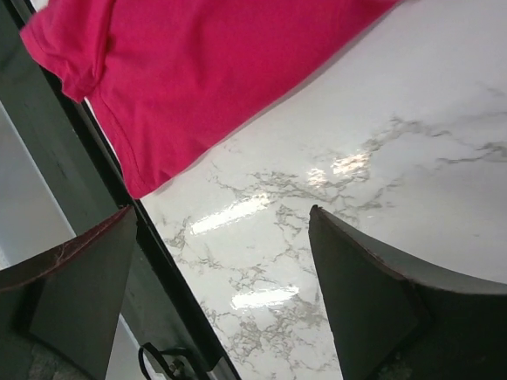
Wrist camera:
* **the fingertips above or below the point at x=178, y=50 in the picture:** below
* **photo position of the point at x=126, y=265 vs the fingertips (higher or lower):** lower
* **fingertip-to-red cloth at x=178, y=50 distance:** 4in
